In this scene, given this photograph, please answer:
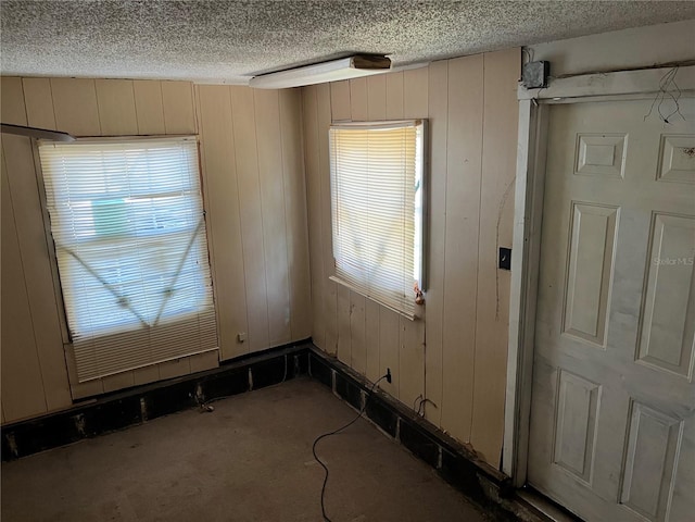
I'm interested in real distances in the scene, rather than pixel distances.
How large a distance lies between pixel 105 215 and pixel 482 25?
2697 mm

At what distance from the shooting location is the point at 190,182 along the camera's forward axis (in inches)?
143

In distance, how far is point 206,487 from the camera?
3.04 meters

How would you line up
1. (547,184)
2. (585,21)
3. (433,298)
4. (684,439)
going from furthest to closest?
(433,298) → (547,184) → (684,439) → (585,21)

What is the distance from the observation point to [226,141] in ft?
12.3

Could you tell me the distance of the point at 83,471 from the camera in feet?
10.5

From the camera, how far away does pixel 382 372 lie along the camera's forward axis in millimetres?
3604

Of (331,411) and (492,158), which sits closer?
(492,158)

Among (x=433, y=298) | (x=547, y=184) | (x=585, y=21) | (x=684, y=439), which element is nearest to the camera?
(x=585, y=21)

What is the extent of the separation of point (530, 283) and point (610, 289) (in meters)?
0.37

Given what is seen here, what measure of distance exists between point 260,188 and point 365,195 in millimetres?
973

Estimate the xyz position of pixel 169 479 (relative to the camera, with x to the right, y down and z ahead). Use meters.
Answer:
(-1.07, 1.31, 3.12)

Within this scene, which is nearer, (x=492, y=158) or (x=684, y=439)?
(x=684, y=439)

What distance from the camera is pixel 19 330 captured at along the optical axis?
3.24 meters

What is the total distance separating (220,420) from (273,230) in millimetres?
1467

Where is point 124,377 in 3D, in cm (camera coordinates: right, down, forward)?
(-158, 83, 366)

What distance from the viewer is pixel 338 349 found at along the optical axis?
162 inches

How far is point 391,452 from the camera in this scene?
130 inches

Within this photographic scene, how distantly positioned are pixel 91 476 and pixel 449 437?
7.14 feet

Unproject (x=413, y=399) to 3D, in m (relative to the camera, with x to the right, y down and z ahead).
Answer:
(0.43, 0.90, 3.35)

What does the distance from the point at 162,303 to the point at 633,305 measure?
9.75 feet

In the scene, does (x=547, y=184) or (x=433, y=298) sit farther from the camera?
(x=433, y=298)

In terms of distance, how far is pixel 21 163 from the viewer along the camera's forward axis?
308cm
